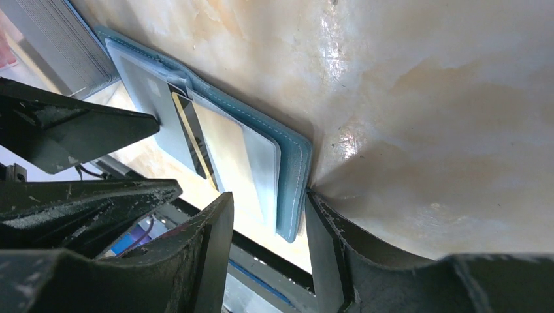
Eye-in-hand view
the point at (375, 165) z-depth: 108 mm.
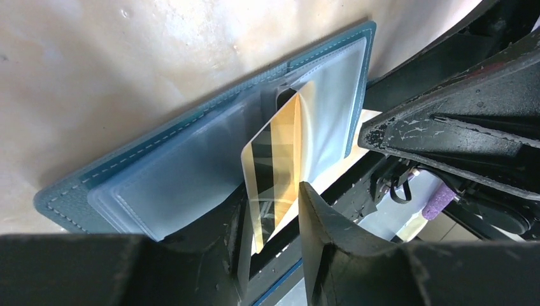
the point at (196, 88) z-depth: 100 mm.
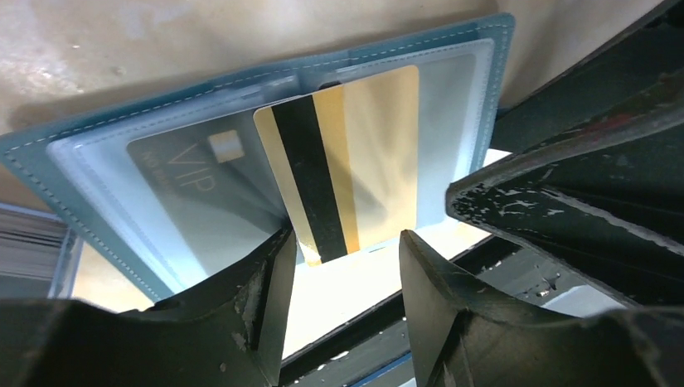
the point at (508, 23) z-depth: 118 mm.
